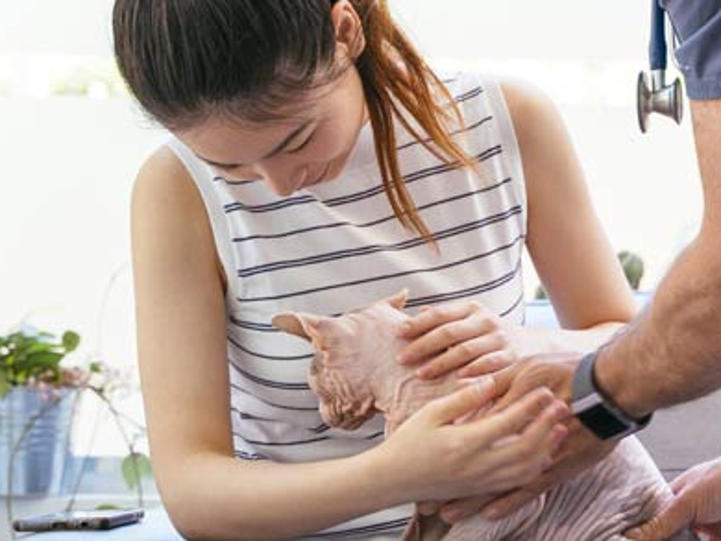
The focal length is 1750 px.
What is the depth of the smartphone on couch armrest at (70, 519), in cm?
201.0
